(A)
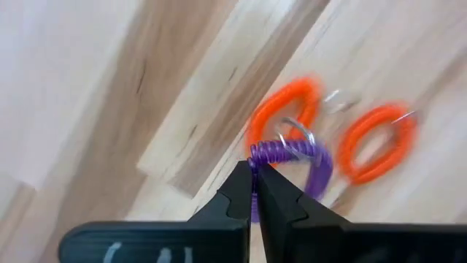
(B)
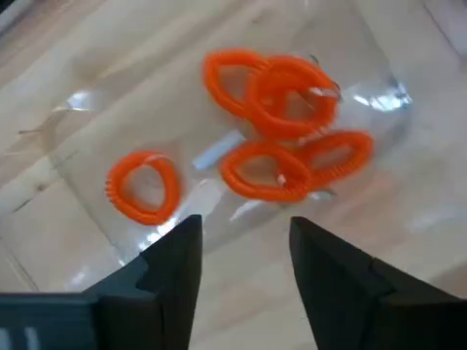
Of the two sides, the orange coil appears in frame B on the left.
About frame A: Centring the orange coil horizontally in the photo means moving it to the left.
